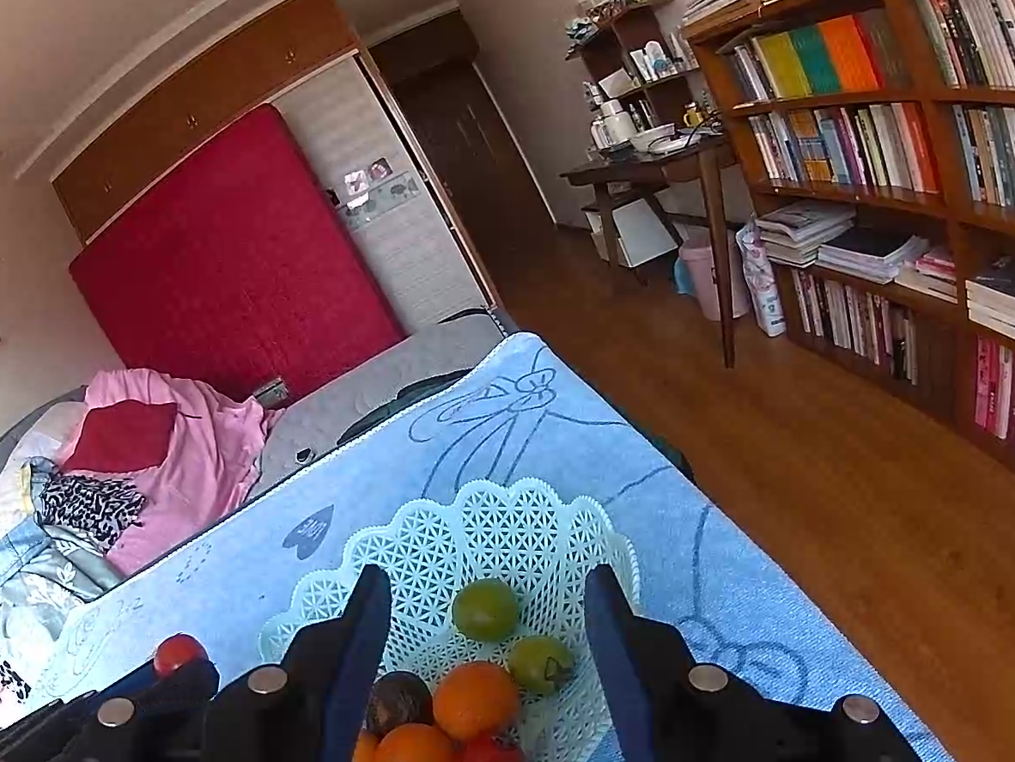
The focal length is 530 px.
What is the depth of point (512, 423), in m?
0.46
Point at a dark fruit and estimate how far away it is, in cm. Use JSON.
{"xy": [400, 700], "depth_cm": 22.7}
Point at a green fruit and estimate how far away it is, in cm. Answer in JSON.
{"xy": [486, 606], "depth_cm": 26.0}
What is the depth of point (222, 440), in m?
1.94
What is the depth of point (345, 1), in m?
2.84
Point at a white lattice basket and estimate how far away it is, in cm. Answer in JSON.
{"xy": [514, 533], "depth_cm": 29.3}
